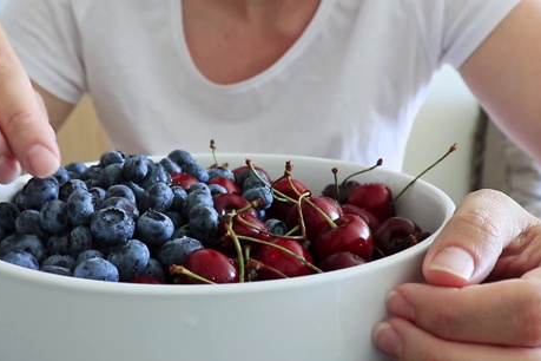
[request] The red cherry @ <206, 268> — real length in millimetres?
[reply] approximately 25 millimeters
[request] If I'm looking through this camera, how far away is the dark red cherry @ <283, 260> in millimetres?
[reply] approximately 401 millimeters
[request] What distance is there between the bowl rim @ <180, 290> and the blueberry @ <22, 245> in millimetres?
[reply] approximately 99 millimeters
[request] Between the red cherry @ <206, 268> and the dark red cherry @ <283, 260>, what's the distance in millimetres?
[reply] approximately 30 millimeters
